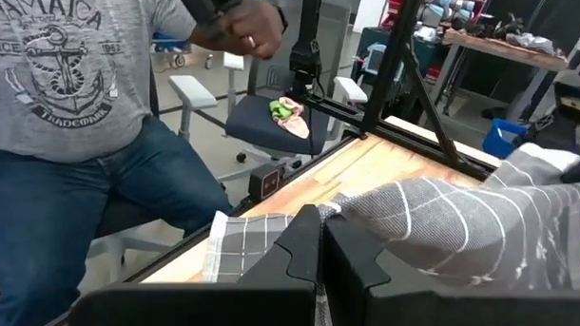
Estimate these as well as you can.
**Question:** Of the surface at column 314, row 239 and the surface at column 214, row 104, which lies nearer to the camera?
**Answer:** the surface at column 314, row 239

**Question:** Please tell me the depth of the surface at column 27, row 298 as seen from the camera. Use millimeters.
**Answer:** roughly 597mm

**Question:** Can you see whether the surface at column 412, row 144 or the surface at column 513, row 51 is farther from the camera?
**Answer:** the surface at column 513, row 51

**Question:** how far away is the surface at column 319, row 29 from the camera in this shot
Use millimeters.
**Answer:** roughly 1625mm

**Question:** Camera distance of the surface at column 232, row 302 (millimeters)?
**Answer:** roughly 34mm

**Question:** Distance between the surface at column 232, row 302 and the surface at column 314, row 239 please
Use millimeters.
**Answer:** roughly 45mm

